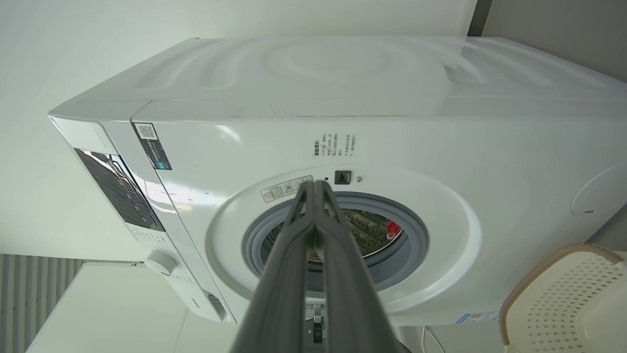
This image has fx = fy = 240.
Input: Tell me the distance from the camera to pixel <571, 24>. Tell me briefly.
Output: The picture puts pixel <571, 24> at a depth of 44.1cm.
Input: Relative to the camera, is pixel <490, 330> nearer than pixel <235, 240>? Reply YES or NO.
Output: NO
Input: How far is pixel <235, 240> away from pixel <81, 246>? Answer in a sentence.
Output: A straight line from pixel <235, 240> to pixel <81, 246> would be 155.6cm long.
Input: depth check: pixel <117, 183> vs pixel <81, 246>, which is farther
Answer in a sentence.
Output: Of pixel <117, 183> and pixel <81, 246>, the more distant from the viewpoint is pixel <81, 246>.
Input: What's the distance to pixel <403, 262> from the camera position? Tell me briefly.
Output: Pixel <403, 262> appears at a camera distance of 48.5cm.
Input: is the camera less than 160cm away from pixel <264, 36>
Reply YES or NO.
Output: YES
